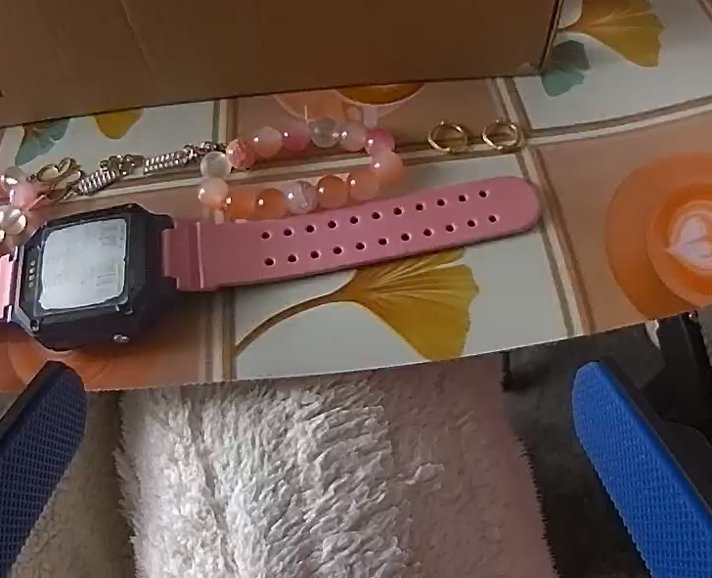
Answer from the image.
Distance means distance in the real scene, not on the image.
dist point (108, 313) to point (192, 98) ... 8.5 cm
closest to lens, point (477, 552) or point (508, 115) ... point (477, 552)
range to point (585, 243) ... 15.9 cm
